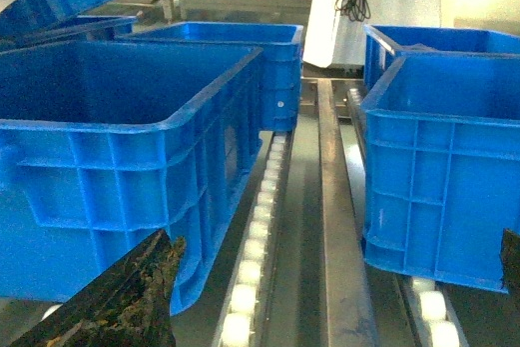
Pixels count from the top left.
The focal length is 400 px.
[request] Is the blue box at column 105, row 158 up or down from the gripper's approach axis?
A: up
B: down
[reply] B: down
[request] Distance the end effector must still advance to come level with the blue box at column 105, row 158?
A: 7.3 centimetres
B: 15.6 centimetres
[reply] B: 15.6 centimetres
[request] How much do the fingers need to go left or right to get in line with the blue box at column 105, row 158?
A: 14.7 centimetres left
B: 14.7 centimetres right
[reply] A: 14.7 centimetres left
